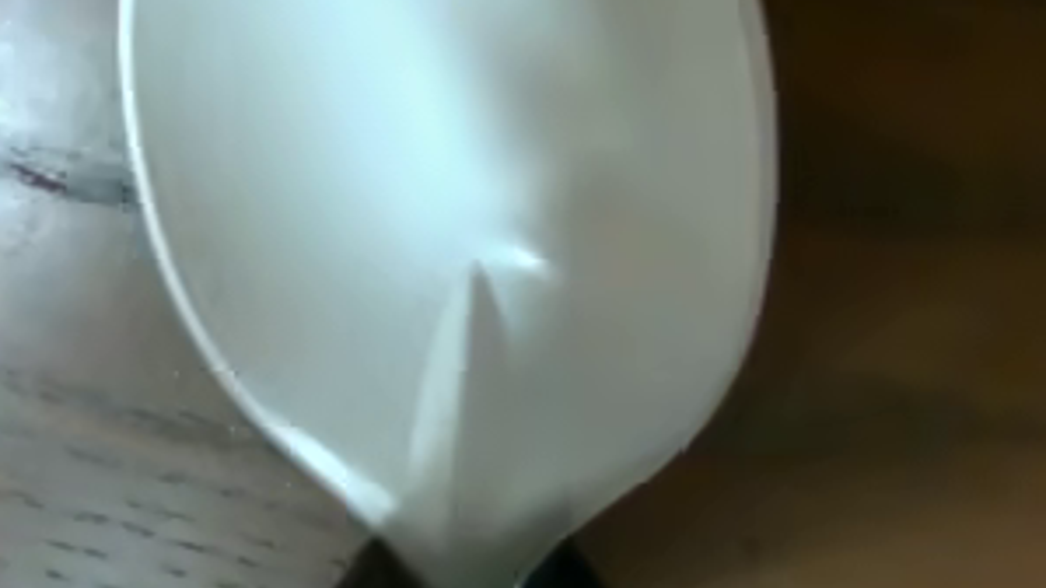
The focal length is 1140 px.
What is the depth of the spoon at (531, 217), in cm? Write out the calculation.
Real size ≈ 4.2 cm
Edges: (145, 217), (774, 217)
Size in pixels = 774 - 145 = 629 px
Depth = focal length · real size / size in pixels = 1140 · 4.2 / 629 = 7.6 cm
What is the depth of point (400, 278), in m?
0.077
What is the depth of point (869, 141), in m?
0.073
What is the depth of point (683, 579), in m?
0.093
